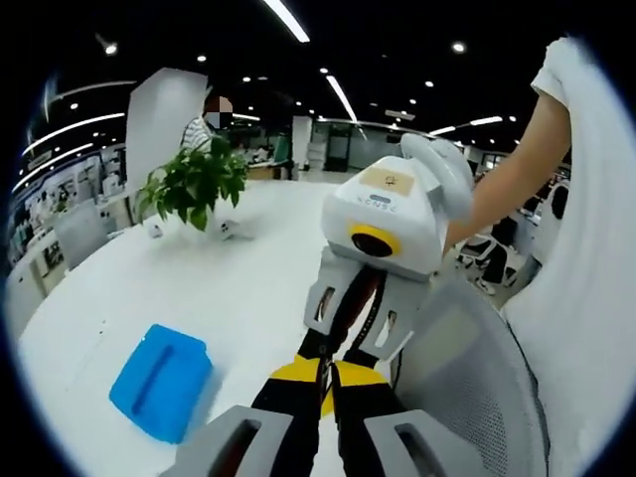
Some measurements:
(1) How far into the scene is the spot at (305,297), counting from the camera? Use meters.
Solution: Roughly 0.436 m.
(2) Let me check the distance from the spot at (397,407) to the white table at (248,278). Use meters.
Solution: Estimated: 0.465 m.
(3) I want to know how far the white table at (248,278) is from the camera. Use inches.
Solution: Looks like 18.6 in.
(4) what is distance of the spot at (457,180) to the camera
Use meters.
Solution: Approximately 0.079 m.
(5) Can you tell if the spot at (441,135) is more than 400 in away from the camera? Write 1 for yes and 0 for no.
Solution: 0
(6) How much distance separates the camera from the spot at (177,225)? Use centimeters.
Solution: Maybe 72.5 cm.
